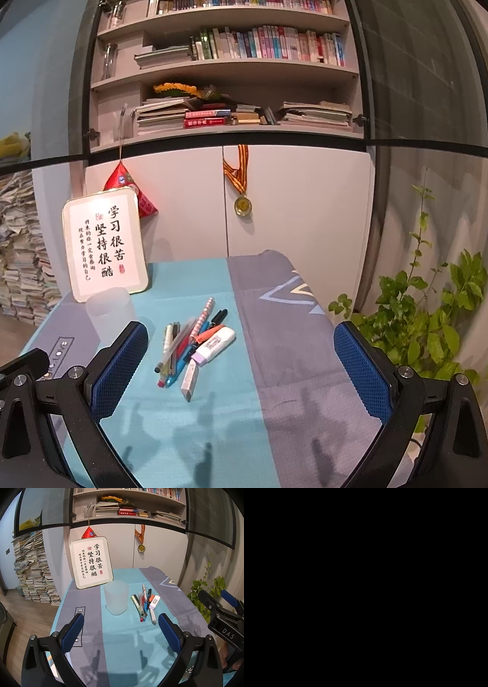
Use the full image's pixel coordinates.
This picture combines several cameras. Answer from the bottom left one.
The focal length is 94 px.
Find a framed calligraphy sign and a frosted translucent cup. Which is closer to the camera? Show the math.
Framed calligraphy sign: at (91, 564), depth ≈ 41.9 cm
Frosted translucent cup: at (116, 597), depth ≈ 25.9 cm
Depths: 25.9 < 41.9
Answer: frosted translucent cup
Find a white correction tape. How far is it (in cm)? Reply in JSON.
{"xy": [154, 602], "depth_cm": 33.7}
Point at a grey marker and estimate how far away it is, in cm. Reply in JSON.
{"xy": [152, 617], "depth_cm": 28.0}
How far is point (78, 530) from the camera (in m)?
0.57
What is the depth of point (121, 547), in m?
0.68
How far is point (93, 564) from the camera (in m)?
0.42
